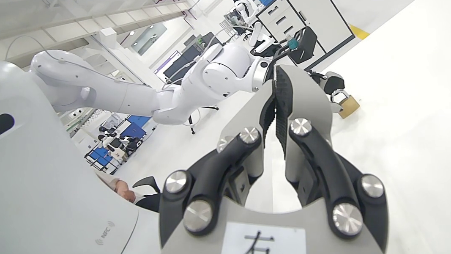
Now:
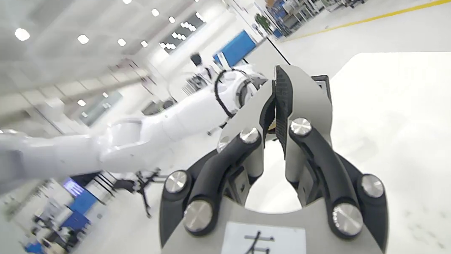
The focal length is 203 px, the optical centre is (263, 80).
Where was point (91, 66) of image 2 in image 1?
[135, 0]
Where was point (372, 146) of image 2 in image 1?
[435, 100]
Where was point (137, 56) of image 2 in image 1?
out of view
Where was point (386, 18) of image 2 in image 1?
out of view
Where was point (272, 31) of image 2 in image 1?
out of view
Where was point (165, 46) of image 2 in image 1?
out of view
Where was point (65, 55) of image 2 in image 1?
out of view
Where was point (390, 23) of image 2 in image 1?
out of view
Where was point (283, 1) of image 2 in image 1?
out of view
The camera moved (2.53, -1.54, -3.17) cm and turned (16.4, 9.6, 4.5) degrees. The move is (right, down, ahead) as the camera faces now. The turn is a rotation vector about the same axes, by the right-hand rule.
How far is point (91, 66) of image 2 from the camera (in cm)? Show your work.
Same point in image 1: (135, 0)
Lens distortion: too large to triangulate
Depth by eye ≈ 531.9 cm
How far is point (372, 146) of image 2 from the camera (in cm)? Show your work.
Same point in image 1: (435, 100)
Lens distortion: too large to triangulate
Depth by eye ≈ 36.2 cm
